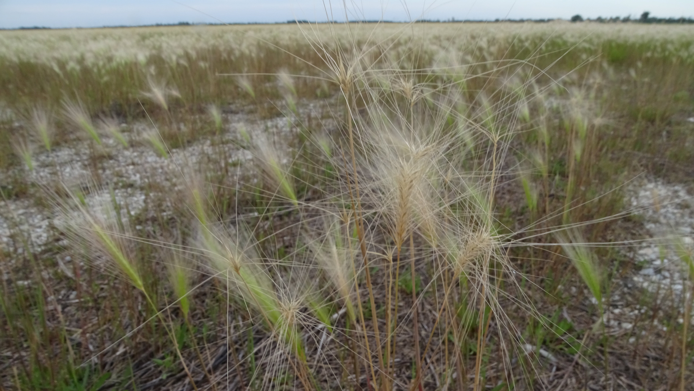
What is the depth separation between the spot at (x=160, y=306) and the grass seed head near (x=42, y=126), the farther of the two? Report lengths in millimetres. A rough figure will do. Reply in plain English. About 246 mm further away.
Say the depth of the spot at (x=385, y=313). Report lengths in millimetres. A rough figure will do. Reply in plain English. 566 mm.
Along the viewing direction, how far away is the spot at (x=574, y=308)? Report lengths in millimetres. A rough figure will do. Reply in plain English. It's about 547 mm away.
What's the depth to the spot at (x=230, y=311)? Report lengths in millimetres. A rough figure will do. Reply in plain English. Roughly 562 mm from the viewpoint.
